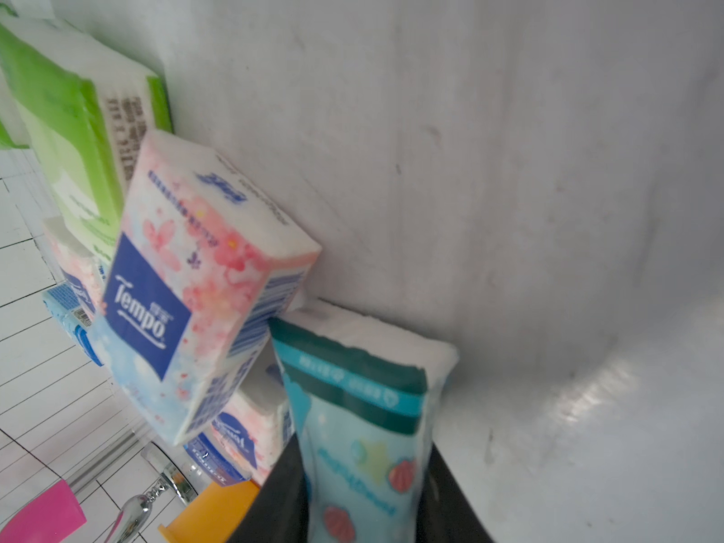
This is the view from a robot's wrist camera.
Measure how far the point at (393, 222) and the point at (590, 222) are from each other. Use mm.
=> 41
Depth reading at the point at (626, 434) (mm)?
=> 71
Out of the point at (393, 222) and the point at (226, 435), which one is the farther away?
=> point at (226, 435)
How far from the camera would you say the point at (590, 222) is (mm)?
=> 56
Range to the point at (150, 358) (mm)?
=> 89
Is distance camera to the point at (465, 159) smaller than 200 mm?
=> Yes.
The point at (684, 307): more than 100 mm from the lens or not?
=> No.
